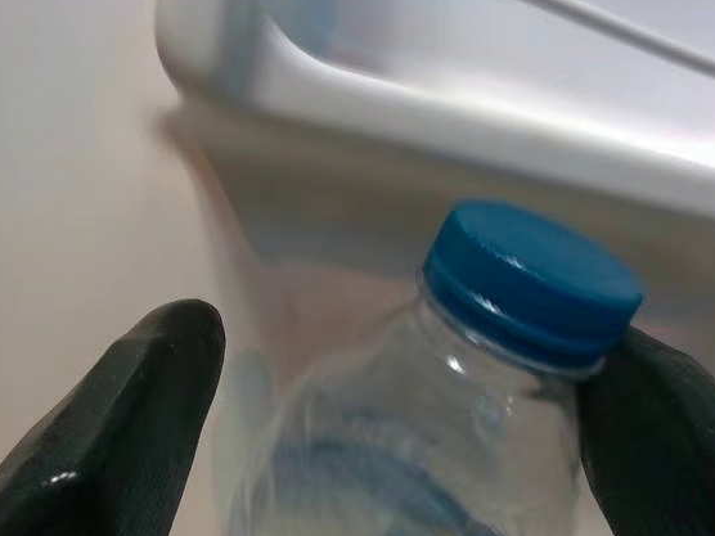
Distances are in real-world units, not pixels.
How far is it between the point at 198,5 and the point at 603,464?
0.291 ft

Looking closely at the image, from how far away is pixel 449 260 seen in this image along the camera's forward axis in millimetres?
70

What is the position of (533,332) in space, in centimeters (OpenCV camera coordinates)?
(2.1, 0.8, 6.4)

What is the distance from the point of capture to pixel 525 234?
75mm

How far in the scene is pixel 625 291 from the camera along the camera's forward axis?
0.223ft

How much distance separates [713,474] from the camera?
0.07 meters

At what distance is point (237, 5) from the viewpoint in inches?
2.70

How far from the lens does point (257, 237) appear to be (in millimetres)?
129

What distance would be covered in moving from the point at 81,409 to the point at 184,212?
0.07m

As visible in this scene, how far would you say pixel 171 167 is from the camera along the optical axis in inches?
4.75

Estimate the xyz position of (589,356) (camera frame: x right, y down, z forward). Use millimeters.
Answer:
(29, 11, 65)

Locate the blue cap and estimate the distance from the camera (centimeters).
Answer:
[531,275], 6.3 centimeters

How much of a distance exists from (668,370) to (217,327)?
0.07m

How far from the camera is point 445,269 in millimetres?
70

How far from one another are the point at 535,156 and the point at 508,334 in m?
0.03

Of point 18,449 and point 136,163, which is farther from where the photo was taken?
point 136,163

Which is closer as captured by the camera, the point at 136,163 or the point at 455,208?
the point at 455,208

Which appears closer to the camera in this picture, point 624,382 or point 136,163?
point 624,382
